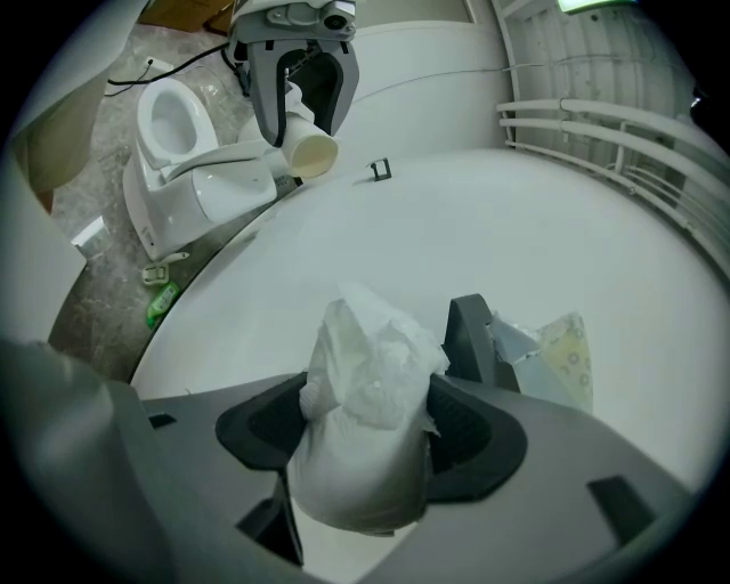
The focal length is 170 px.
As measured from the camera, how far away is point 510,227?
308mm

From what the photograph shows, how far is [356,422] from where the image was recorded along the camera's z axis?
62 mm

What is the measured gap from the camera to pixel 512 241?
27.7 cm

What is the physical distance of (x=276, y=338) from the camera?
26.9 cm

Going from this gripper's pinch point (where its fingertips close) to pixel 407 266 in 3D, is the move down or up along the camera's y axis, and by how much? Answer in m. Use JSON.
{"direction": "up", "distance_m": 0.095}

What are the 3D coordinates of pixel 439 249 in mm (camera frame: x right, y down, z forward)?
(142, -78, 320)

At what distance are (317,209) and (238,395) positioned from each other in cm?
85.1

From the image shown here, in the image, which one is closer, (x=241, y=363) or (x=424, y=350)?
(x=424, y=350)

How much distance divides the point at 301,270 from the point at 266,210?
1.20 metres

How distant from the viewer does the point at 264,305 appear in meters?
0.34

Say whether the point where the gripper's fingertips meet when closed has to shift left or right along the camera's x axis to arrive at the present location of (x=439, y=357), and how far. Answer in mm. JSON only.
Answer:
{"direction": "right", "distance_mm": 48}

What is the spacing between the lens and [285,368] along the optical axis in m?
0.22

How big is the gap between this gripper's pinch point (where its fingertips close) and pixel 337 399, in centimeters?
3.9

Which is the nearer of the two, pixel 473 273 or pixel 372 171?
pixel 473 273

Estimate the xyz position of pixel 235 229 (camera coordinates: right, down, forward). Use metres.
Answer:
(-0.883, -0.397, 0.962)

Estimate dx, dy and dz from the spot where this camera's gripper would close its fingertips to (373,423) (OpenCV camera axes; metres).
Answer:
(0.010, 0.003, -0.045)

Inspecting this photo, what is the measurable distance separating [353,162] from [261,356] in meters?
2.06

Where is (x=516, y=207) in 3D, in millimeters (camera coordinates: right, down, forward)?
(413, -228, 363)

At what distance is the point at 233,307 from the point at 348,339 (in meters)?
0.44

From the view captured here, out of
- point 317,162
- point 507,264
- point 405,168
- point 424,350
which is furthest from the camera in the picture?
point 405,168

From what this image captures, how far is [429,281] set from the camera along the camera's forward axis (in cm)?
27.1

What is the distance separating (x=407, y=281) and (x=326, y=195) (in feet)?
2.92

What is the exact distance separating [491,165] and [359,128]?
4.716 ft

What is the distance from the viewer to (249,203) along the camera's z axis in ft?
1.51

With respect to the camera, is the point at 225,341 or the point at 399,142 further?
the point at 399,142

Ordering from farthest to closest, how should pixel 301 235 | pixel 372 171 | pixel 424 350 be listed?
pixel 372 171 → pixel 301 235 → pixel 424 350

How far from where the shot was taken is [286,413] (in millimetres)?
61
